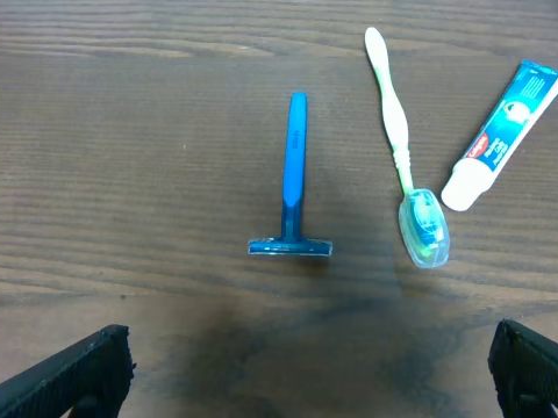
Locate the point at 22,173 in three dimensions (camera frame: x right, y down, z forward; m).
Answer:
(-0.156, -0.022, 0.239)

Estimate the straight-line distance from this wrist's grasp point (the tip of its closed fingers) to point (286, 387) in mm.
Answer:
86

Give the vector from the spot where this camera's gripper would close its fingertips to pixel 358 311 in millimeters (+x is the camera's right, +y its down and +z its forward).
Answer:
(34, 16, 87)

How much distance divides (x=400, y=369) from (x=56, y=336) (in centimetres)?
16.4

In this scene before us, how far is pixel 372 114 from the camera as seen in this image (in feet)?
0.799

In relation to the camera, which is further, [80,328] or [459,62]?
[459,62]

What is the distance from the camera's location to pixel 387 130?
23.1 centimetres

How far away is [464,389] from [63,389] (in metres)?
0.158

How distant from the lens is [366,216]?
207mm

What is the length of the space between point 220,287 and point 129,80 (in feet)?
0.565

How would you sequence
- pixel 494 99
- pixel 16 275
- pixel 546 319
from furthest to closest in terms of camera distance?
pixel 494 99 > pixel 16 275 > pixel 546 319

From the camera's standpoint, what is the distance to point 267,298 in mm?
188

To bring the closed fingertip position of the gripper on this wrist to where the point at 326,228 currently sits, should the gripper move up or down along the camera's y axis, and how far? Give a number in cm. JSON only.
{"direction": "up", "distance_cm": 2.3}

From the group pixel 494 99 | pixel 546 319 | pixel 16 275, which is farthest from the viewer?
pixel 494 99

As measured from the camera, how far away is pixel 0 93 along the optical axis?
0.907 feet

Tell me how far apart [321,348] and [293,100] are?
0.151 meters

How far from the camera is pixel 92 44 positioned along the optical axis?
11.71 inches

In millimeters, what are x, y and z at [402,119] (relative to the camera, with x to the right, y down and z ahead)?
(78, -57, 233)

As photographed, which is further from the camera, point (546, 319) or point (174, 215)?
point (174, 215)

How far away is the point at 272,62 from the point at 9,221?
0.636ft

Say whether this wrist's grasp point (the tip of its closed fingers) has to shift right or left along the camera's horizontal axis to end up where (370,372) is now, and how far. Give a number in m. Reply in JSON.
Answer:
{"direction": "right", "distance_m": 0.036}

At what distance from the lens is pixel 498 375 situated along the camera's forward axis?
0.089 metres

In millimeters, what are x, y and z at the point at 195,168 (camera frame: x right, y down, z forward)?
(-50, -24, 232)

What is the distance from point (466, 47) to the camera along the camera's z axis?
27.1 cm

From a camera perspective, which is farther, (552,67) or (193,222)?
(552,67)

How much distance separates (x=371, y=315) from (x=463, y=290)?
48 millimetres

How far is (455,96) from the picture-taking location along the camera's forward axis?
0.811ft
